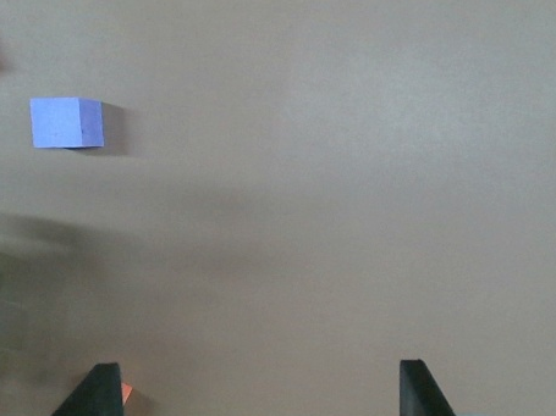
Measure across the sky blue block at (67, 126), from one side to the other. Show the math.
Actual span ≈ 6.1 cm
Opposite edges: (67, 96), (67, 148)
Span in pixels = 148 - 96 = 52 px
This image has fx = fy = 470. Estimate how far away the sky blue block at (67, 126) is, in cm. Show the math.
Distance from the camera = focal length * actual span / span in pixels = 470 * 6.1 / 52 = 55.1 cm
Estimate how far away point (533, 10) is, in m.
0.579
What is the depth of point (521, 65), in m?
0.588
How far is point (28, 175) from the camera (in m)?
0.639
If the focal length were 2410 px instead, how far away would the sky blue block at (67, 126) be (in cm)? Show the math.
Distance from the camera = focal length * actual span / span in pixels = 2410 * 6.1 / 52 = 282.7 cm
